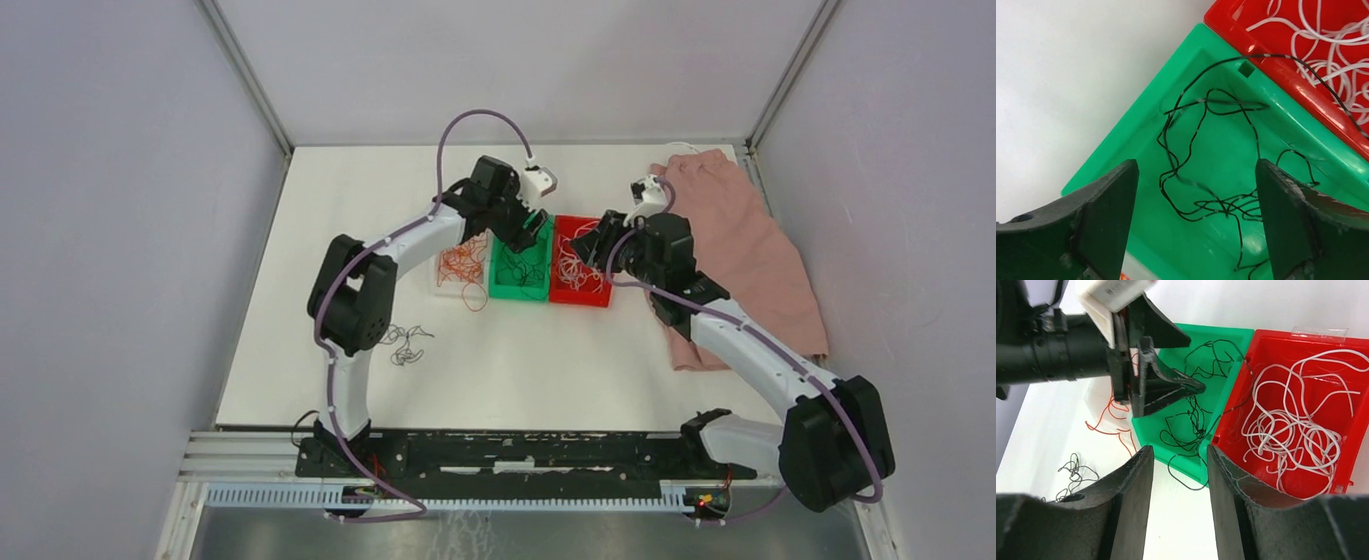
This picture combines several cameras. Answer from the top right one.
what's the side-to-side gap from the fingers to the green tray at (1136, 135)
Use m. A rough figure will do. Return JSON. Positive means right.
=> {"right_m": -0.03}
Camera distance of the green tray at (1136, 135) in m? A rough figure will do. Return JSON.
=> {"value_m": 0.15}
